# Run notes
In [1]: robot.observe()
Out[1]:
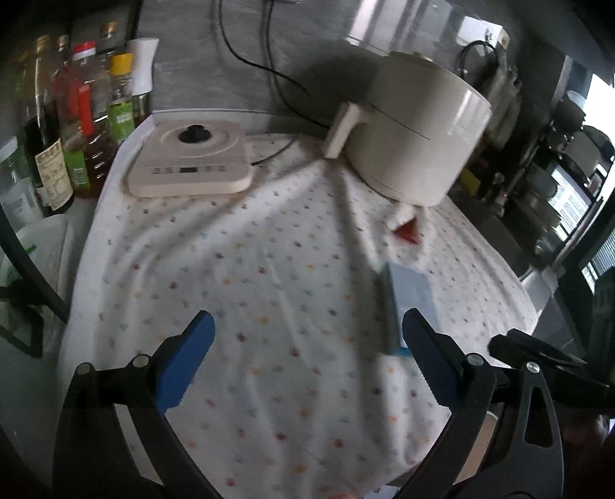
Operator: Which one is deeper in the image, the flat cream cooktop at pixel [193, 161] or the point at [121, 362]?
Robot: The flat cream cooktop at pixel [193, 161].
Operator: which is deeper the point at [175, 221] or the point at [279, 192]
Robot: The point at [279, 192].
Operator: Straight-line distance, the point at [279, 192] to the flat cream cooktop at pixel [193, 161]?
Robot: Roughly 13.2 cm.
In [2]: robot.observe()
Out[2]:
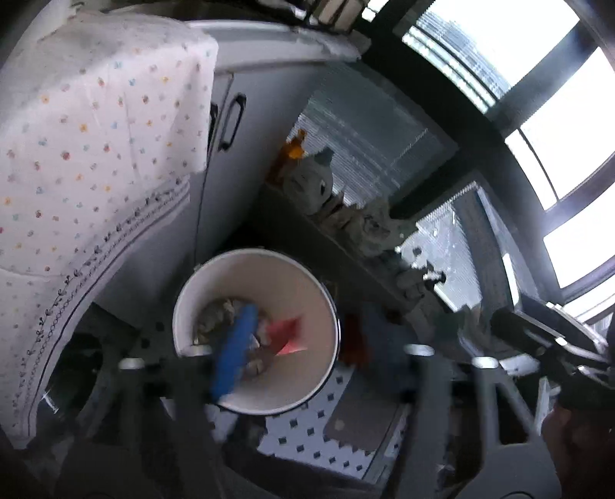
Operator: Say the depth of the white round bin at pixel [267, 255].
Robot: Roughly 35.2 cm.
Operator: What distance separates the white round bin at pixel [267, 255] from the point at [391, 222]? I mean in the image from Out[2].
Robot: Roughly 51.0 cm.
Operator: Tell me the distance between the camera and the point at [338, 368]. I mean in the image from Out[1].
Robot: Roughly 18.1 cm.
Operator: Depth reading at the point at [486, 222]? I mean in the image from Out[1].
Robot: Roughly 62.2 cm.
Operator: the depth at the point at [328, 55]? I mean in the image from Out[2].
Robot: Roughly 35.6 cm.
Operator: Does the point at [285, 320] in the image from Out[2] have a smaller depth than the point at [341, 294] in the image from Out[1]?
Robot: No.
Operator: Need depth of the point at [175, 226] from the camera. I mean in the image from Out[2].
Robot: Roughly 45.4 cm.
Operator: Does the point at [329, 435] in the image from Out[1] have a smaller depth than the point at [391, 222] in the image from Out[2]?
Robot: Yes.
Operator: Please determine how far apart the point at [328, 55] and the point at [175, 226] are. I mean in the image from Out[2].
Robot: Roughly 48.0 cm.
